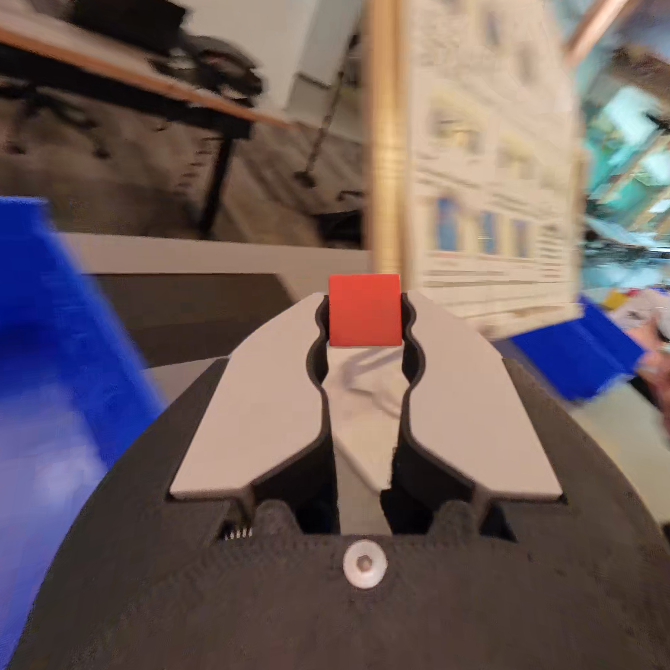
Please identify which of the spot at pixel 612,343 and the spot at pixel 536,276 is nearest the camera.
The nearer one is the spot at pixel 536,276.

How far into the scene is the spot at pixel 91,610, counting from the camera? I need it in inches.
It's about 2.1 inches away.

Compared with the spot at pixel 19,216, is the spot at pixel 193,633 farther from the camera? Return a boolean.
false

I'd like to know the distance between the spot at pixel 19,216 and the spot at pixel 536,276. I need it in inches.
Around 15.4 inches.

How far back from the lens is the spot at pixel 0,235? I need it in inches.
Around 9.4 inches.

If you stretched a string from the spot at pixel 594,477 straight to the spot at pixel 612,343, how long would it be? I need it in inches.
Around 30.7 inches, point to point.

